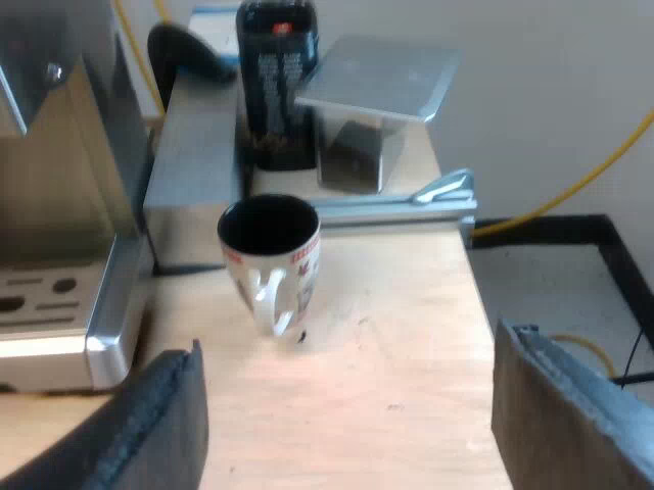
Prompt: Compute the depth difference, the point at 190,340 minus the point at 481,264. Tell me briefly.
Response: -123.6cm.

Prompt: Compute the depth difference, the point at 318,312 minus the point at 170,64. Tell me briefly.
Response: -19.9cm.

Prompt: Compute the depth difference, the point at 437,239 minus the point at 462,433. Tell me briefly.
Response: 17.0cm.

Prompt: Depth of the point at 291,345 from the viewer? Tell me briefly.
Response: It's 53.7cm away.

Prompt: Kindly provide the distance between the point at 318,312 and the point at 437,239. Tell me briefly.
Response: Roughly 15.6cm.

